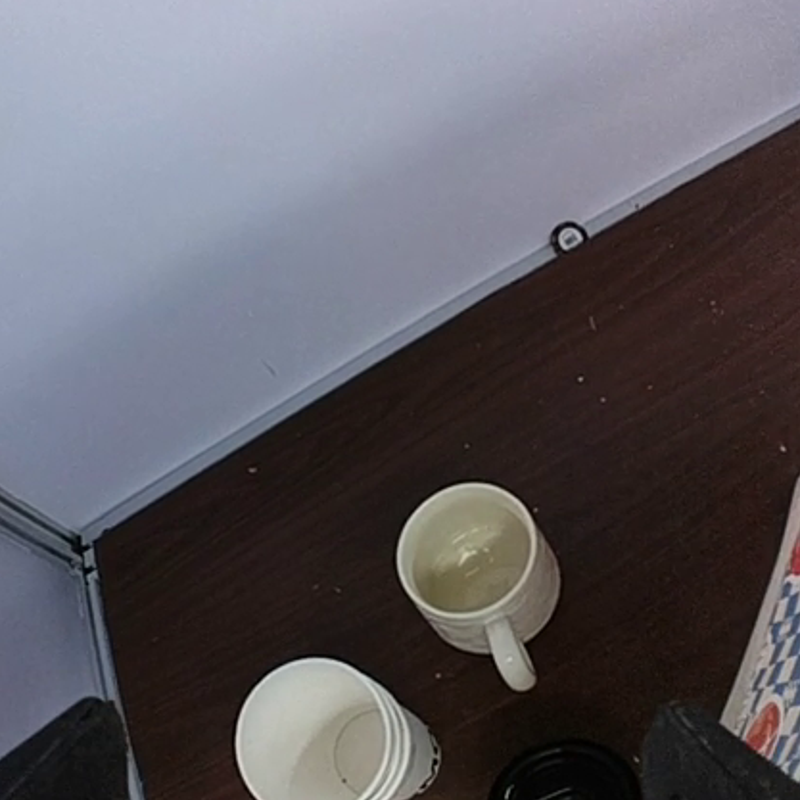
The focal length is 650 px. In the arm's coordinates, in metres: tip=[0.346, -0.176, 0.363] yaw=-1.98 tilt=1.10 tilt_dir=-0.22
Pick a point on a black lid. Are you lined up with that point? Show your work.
Black lid: pixel (564, 797)
Where the gripper would land if lowered straight down: (567, 796)
Gap right in the image ≈ -0.002 m
Gap up in the image ≈ 0.000 m
Image right, in the arm's axes = (cos(yaw), sin(yaw)) = (cos(-1.98), sin(-1.98)) = (-0.398, -0.917)
Image up, in the arm's axes = (-sin(yaw), cos(yaw)) = (0.917, -0.398)
Move = gap right × image right + gap up × image up = -0.002 × (-0.398, -0.917) + 0.000 × (0.917, -0.398) = (0.001, 0.002) m
Goal = tip + move = (0.346, -0.176) + (0.001, 0.002) = (0.347, -0.174) m
Length of the move = √(0.001² + 0.002²) = 0.002 m
Lined up (within 0.02 m)? 0.002 < 0.02, so yes
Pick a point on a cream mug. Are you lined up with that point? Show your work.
Cream mug: pixel (474, 561)
Where the gripper would land if lowered straight down: (567, 796)
Gap right in the image ≈ -0.054 m
Gap up in the image ≈ 0.174 m
Image right, in the arm's axes = (cos(yaw), sin(yaw)) = (cos(-1.98), sin(-1.98)) = (-0.398, -0.917)
Image up, in the arm's axes = (-sin(yaw), cos(yaw)) = (0.917, -0.398)
Move = gap right × image right + gap up × image up = -0.054 × (-0.398, -0.917) + 0.174 × (0.917, -0.398) = (0.181, -0.020) m
Goal = tip + move = (0.346, -0.176) + (0.181, -0.020) = (0.527, -0.196) m
Length of the move = √(0.181² + (-0.020)²) = 0.182 m
Lined up (within 0.02 m)? 0.182 ≥ 0.02, so no
